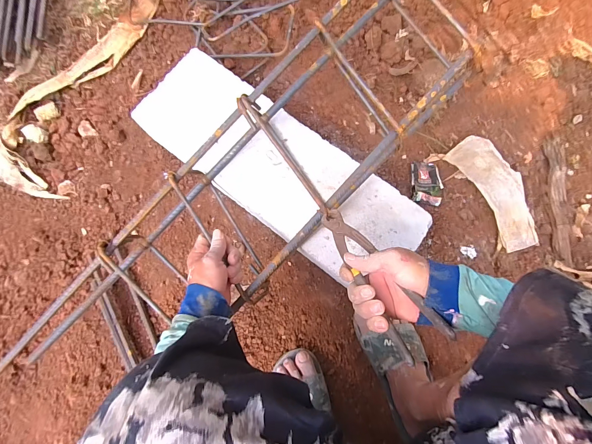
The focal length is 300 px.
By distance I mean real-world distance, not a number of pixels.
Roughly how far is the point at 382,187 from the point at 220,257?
32.4 cm

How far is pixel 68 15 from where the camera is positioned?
0.84 metres

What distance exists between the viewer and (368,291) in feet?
1.18

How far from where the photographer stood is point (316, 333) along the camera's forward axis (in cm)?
61.2

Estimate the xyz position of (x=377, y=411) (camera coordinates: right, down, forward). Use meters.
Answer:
(0.152, 0.355, 0.558)

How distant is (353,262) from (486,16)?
2.843 feet

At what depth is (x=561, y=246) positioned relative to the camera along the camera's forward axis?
0.70 meters

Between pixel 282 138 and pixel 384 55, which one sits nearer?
pixel 282 138

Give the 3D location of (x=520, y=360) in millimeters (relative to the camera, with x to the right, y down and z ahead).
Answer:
(159, 97, 211)

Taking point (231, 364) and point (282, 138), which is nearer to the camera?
point (231, 364)

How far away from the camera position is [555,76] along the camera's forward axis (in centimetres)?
77.4

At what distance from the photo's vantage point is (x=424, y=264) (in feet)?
1.11

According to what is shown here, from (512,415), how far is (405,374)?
1.100 ft

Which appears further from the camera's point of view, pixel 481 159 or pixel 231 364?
pixel 481 159

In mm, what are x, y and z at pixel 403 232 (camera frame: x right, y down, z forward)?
(198, 19, 551)

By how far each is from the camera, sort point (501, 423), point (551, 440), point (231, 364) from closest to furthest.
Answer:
point (551, 440) → point (501, 423) → point (231, 364)

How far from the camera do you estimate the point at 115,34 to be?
82.3 cm

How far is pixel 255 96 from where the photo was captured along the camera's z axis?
0.48 meters

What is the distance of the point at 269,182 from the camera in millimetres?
574

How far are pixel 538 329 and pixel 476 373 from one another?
2.76 inches

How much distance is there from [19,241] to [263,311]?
0.68 metres

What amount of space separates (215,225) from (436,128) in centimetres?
59.1

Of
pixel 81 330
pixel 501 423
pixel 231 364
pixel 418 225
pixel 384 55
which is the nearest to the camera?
pixel 501 423
